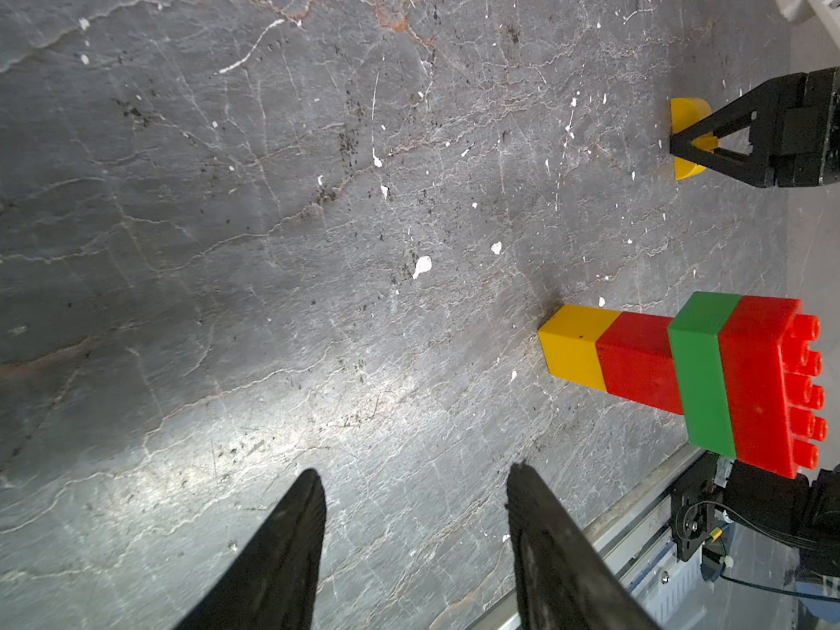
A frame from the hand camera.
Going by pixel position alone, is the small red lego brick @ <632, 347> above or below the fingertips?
The small red lego brick @ <632, 347> appears above the fingertips in the camera image.
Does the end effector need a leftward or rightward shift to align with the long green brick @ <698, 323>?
To center on the long green brick @ <698, 323>, the arm must translate right.
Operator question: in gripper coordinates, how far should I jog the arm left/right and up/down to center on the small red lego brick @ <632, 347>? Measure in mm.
In the gripper's own frame, pointing the fingers straight at the small red lego brick @ <632, 347> calls for a shift of 108 millimeters right and 29 millimeters down.
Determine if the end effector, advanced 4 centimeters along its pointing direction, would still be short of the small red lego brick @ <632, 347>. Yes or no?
yes
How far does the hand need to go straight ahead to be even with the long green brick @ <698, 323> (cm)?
Ignoring sideways offset, the long green brick @ <698, 323> is ahead of the fingertips along the approach axis by 7.8 centimeters.
